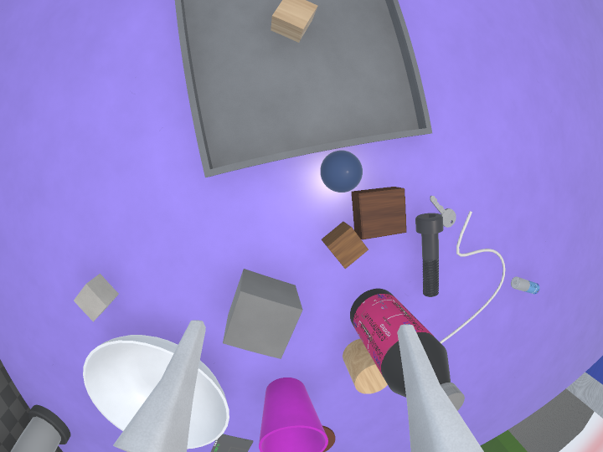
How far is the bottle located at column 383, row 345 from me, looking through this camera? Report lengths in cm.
Close to 23.2 cm.

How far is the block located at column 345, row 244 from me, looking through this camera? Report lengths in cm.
Close to 27.1 cm.

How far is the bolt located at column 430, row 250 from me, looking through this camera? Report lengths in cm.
Close to 29.3 cm.

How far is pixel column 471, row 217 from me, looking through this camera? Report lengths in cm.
Close to 31.9 cm.

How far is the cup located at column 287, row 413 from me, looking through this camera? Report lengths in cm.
Close to 25.7 cm.

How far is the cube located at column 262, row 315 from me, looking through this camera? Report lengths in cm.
Close to 24.4 cm.

